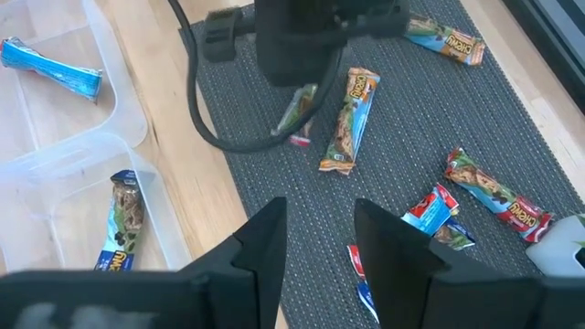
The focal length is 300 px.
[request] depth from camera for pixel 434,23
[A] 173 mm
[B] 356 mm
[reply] B
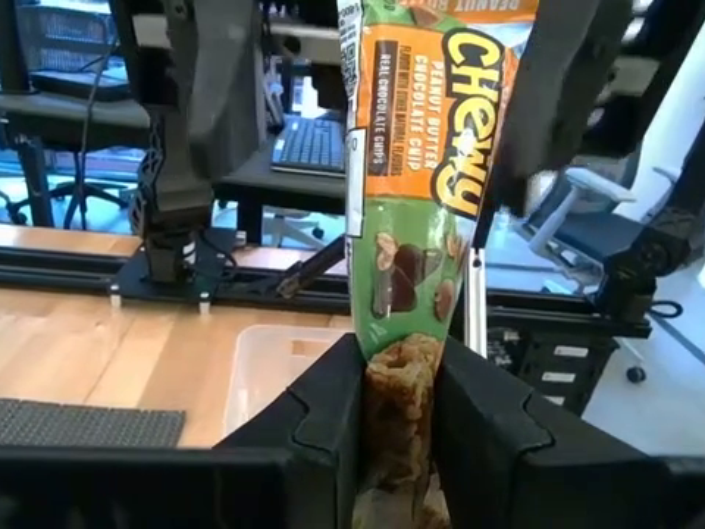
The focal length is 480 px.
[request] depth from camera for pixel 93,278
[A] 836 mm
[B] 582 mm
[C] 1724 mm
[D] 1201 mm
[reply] B
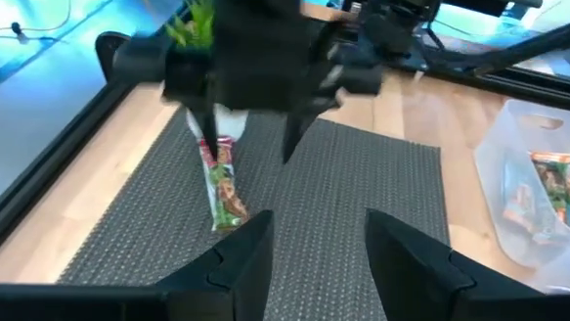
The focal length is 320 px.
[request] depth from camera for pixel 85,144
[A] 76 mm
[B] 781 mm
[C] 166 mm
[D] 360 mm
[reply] D
